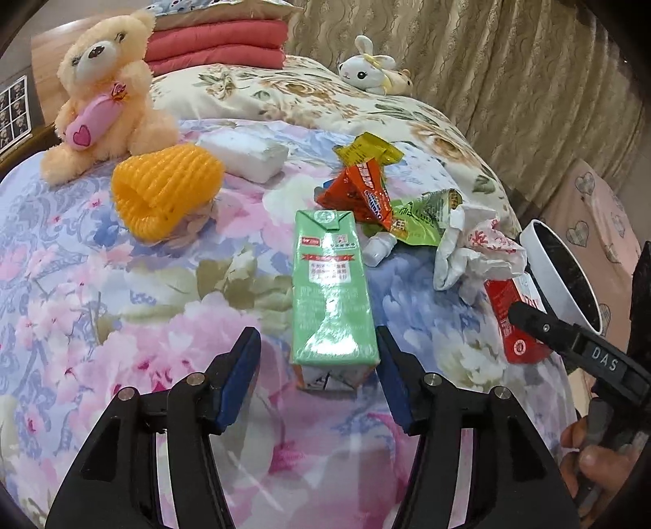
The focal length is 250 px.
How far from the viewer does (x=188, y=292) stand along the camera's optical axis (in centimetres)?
13.5

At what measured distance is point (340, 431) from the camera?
0.103 m

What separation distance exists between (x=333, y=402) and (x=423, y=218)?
0.169 metres

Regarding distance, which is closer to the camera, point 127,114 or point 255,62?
point 127,114

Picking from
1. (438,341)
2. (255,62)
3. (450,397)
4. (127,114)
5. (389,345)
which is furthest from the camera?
(255,62)

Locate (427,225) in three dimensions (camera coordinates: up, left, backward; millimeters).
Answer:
(36, -99, -200)

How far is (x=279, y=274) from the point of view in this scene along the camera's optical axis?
15.8cm

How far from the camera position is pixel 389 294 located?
0.163 metres

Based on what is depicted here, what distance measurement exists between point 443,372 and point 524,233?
25.8 cm

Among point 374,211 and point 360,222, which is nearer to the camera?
point 374,211

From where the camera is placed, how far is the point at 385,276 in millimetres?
171

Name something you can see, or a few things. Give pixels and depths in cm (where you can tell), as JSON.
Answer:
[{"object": "green wrapper", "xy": [423, 216]}, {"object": "orange snack wrapper", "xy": [360, 193], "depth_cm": 18.1}, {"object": "orange foam net", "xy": [163, 191]}, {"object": "green drink carton", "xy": [332, 291], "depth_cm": 10.5}, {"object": "white tissue pack", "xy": [244, 153], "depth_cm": 20.3}, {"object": "teddy bear", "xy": [102, 94]}]

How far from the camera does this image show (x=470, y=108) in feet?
3.437

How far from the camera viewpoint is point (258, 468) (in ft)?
0.277

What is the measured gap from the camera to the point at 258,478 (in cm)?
8.1

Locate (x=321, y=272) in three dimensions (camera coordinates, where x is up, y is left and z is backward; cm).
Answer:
(-0.2, -0.3, -11.1)

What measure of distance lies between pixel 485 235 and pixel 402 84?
2.856 ft

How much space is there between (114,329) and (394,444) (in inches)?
6.45
